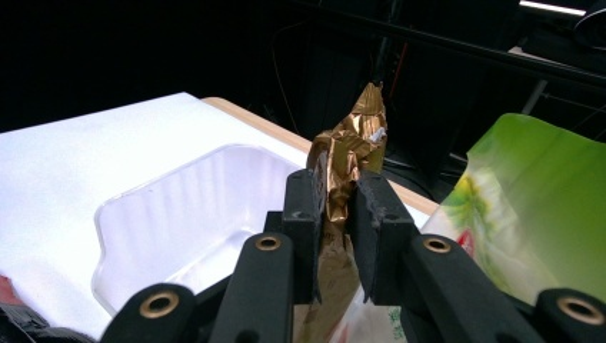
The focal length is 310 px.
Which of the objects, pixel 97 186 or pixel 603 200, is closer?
pixel 603 200

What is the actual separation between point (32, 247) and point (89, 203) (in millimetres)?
60

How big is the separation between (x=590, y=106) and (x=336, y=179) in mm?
1698

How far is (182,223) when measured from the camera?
0.783 ft

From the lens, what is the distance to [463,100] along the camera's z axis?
120.9 centimetres

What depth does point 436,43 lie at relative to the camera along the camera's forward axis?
89.4 centimetres

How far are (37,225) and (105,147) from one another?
13.3 centimetres

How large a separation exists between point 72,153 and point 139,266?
0.234 metres

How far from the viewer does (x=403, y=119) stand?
1.723m

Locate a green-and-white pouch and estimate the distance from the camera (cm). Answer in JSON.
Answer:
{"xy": [533, 207], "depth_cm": 10.5}

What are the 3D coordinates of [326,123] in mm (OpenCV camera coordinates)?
(111, -223, 1450)

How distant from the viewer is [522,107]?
4.175ft

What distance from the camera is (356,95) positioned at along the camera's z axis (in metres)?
1.317

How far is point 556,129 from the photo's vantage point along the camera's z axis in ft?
0.376

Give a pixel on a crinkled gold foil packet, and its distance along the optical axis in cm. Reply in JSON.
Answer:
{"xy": [346, 152], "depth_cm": 9.6}

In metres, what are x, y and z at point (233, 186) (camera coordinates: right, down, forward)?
(-0.059, 0.013, 0.268)

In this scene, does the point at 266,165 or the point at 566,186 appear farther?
the point at 266,165

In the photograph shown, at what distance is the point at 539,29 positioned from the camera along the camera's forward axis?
0.913m
